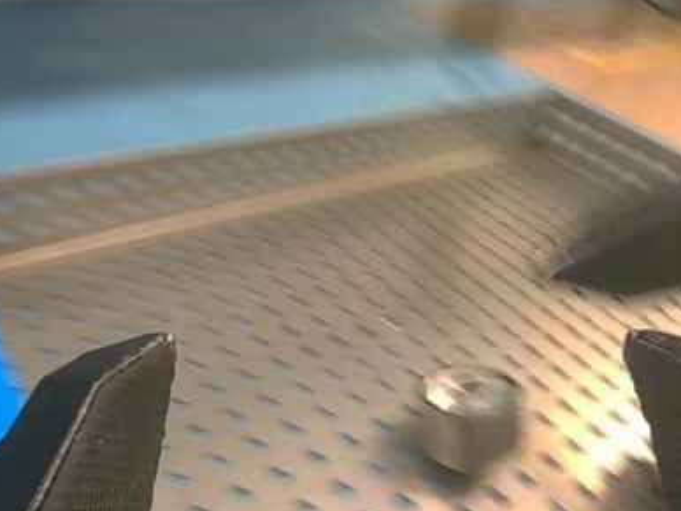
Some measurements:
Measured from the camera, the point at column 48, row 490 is 2.4 inches away.
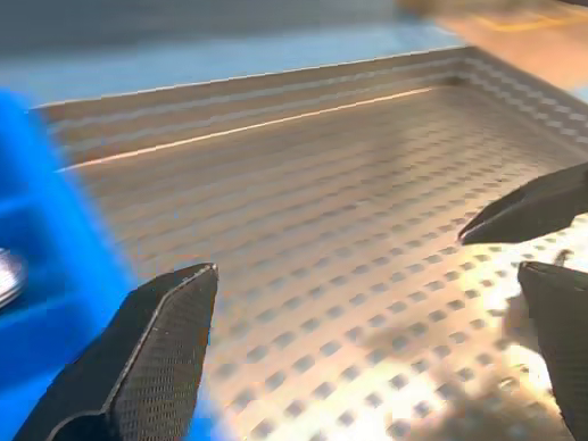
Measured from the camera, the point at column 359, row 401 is 7.2 inches away.
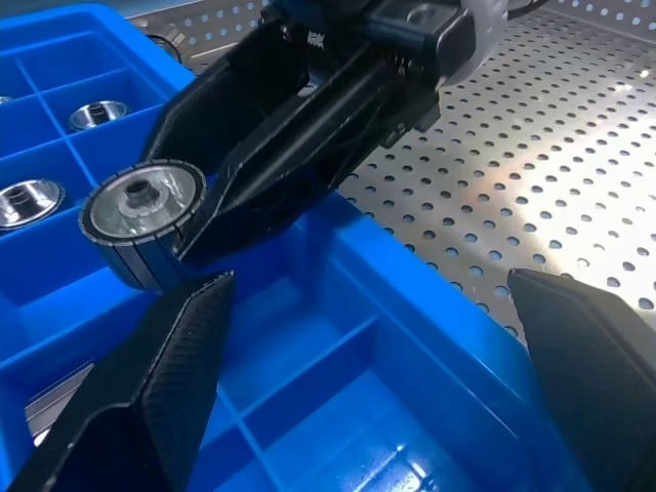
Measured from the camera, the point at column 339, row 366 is 5.3 inches away.
